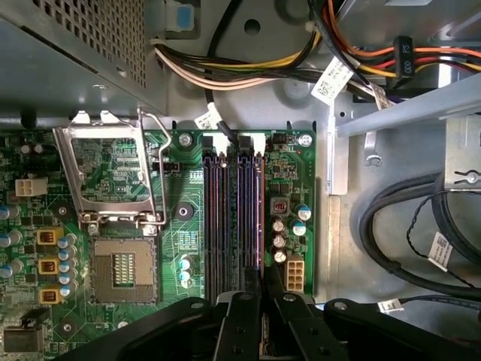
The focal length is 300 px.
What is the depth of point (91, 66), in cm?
9.3
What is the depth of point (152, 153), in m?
0.168
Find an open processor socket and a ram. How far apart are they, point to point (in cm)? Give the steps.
Open processor socket: pixel (123, 267), depth ≈ 18.5 cm
Ram: pixel (261, 218), depth ≈ 17.0 cm
Difference in the image plane ≈ 9.1 cm
Depth difference = 18.5 − 17.0 = 1.5 cm
Straight-line distance = √(difference in the image plane² + depth difference²) = √(9.1² + 1.5²) = 9.2 cm
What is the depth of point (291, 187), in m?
0.181
